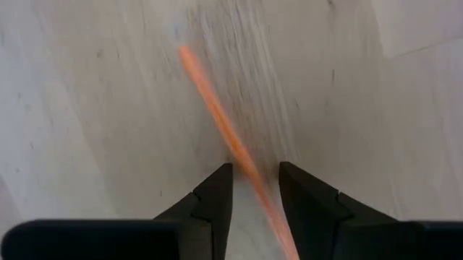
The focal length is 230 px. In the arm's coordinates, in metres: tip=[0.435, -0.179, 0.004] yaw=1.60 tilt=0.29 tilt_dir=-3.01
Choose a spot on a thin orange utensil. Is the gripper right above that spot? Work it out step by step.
Thin orange utensil: pixel (218, 119)
Going straight down, the gripper lands at: (254, 170)
Error right in the image ≈ -0.016 m
Error up in the image ≈ 0.023 m
Image right, in the arm's axes = (cos(yaw), sin(yaw)) = (cos(1.60), sin(1.60)) = (-0.029, 1.000)
Image up, in the arm's axes = (-sin(yaw), cos(yaw)) = (-1.000, -0.029)
Move = error right · image right + error up · image up = -0.016 · (-0.029, 1.000) + 0.023 · (-1.000, -0.029) = (-0.023, -0.017) m
Target = tip + move = (0.435, -0.179) + (-0.023, -0.017) = (0.412, -0.196) m
Distance to move = √((-0.023)² + (-0.017)²) = 0.029 m
Lined up (within 0.02 m)? 0.029 ≥ 0.02, so no
